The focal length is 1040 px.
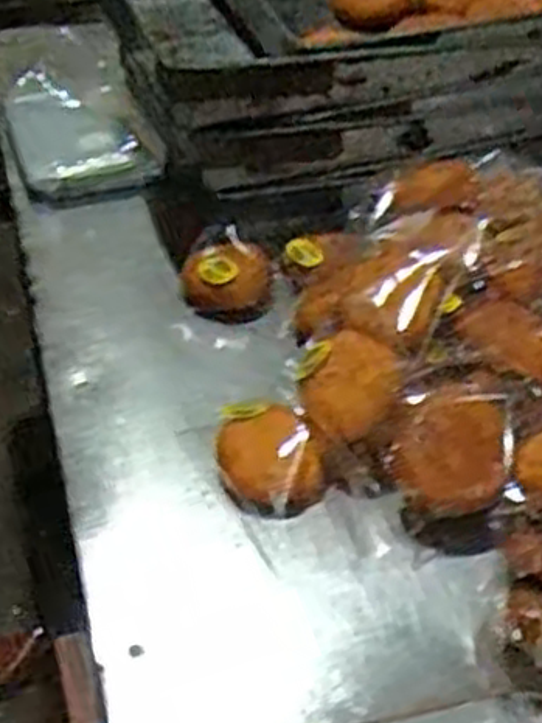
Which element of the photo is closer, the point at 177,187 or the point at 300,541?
the point at 300,541

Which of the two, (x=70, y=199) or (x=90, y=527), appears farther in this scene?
(x=70, y=199)

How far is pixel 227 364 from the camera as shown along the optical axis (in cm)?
98.2

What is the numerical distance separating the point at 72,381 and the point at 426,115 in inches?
18.76

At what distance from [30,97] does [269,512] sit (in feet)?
2.26

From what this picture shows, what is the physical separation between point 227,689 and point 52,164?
27.25 inches

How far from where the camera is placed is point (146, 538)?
823 millimetres

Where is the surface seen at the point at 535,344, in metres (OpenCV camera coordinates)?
(0.221, -0.014, 0.872)

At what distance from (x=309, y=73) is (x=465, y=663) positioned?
0.59 metres

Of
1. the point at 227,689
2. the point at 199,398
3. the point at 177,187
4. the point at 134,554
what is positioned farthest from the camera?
the point at 177,187

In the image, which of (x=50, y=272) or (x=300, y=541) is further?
(x=50, y=272)

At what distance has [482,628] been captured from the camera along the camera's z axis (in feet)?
2.47

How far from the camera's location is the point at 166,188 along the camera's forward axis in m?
1.18

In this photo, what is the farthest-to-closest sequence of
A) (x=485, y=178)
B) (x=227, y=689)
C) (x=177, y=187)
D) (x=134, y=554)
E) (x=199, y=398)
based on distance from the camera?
1. (x=177, y=187)
2. (x=485, y=178)
3. (x=199, y=398)
4. (x=134, y=554)
5. (x=227, y=689)

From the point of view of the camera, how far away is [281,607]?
77.3 centimetres

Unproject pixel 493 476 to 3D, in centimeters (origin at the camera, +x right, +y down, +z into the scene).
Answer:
(17.3, 9.0, 80.9)

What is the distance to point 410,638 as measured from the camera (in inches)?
29.76

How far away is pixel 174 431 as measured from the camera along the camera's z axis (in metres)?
0.91

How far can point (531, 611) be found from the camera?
70.8cm

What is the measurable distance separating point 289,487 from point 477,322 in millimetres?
225

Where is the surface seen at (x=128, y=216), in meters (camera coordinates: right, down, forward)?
(-0.162, -0.163, 1.188)

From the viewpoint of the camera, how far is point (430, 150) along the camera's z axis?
1.15 metres

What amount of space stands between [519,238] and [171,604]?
0.48 meters
